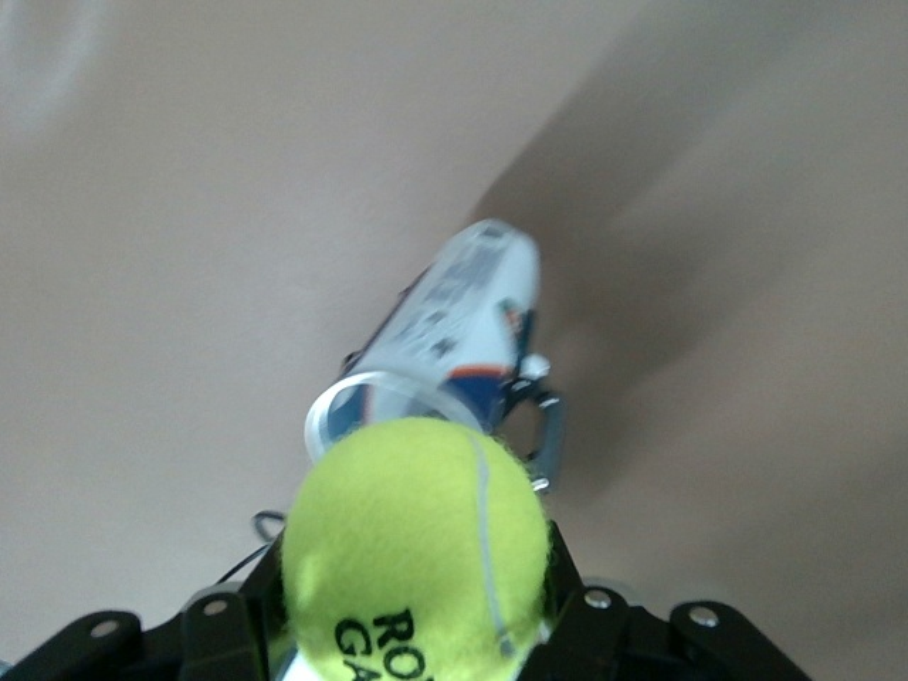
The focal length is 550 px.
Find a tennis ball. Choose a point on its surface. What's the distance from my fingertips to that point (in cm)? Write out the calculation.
Where the fingertips would meet: pixel (421, 542), depth ≈ 16.4 cm
Tennis ball: pixel (414, 556), depth ≈ 10.4 cm
Forward = object depth - fingertip depth = 10.4 - 16.4 = -6.0 cm
Right of the fingertips ≈ 0.3 cm
Down from the fingertips ≈ -1.9 cm
Straight-line distance = √(forward² + right² + down²) = √((-6.0)² + 0.3² + (-1.9)²) = 6.3 cm
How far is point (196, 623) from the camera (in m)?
0.10
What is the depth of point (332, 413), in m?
0.24
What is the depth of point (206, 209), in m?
0.43
